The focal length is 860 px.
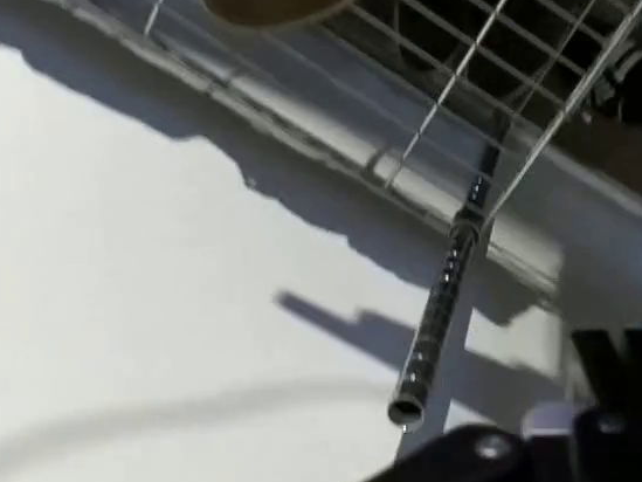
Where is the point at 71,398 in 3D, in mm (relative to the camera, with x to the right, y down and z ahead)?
(-131, 86, 484)

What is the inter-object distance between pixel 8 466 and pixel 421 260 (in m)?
0.435

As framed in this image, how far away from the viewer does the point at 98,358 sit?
51.5cm

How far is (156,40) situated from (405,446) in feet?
1.612

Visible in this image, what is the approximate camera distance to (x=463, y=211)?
813 millimetres

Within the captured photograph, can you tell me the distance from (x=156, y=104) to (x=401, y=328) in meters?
0.301

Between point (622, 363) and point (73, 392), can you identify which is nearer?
point (622, 363)

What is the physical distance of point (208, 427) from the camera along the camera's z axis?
506 mm

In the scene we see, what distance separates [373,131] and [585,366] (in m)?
0.820

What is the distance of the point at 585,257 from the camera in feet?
3.236

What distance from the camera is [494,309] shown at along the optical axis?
767 mm

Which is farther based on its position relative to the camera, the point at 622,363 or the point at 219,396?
the point at 219,396

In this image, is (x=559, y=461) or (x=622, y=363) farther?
(x=622, y=363)

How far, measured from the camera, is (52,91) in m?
0.730

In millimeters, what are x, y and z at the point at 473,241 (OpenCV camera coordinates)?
(137, 0, 765)

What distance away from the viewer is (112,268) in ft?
1.927

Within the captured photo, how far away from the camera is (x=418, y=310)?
70.0 centimetres

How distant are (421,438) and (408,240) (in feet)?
0.894

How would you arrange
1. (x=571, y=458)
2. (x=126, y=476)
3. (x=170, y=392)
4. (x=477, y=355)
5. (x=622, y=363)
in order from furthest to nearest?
(x=477, y=355)
(x=170, y=392)
(x=126, y=476)
(x=622, y=363)
(x=571, y=458)

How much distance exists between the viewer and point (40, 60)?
30.13 inches

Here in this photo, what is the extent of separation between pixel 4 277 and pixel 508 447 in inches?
18.56

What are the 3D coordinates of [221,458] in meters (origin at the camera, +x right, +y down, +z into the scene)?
(-0.055, 0.122, 0.489)

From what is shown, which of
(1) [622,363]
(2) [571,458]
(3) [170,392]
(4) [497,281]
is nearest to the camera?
(2) [571,458]
